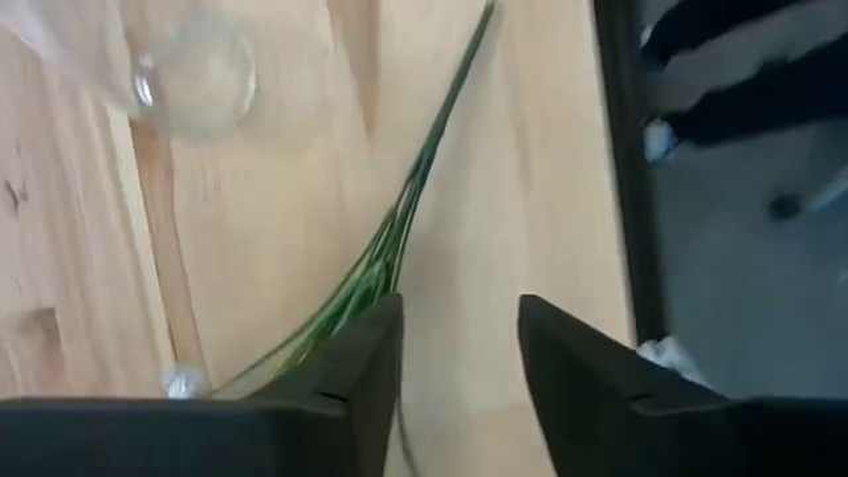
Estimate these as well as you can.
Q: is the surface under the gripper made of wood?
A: yes, it looks like it
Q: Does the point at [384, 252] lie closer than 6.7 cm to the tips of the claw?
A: No
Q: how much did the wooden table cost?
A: can't tell from the photo
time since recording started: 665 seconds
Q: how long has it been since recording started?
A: 665 seconds
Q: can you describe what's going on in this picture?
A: a dark two-fingered gripper is held over a light wooden surface with a long, thin green stem lying on it. something clear and glassy sits in the upper left. past the table edge on the right there's a blurry grey floor with what look like someone's legs in dark trousers.
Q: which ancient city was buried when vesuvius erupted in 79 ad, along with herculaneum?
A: pompeii
